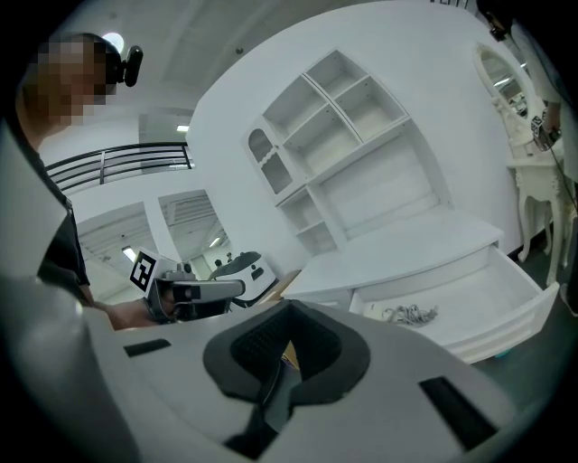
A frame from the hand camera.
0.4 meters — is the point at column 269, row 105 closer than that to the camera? No
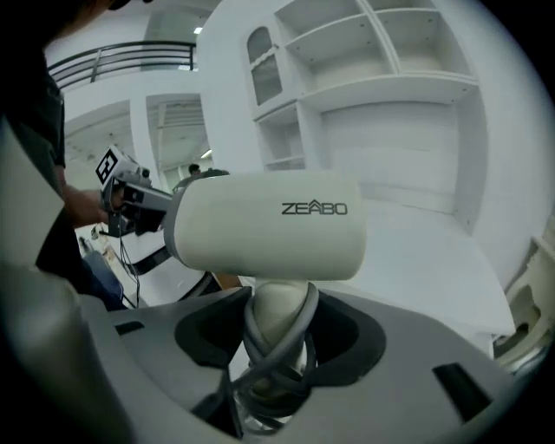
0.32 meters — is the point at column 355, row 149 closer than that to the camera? No
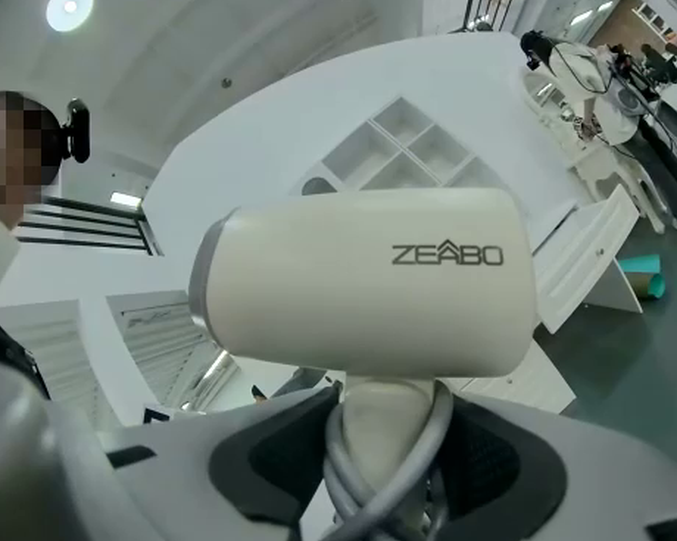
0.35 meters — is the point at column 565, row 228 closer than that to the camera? No
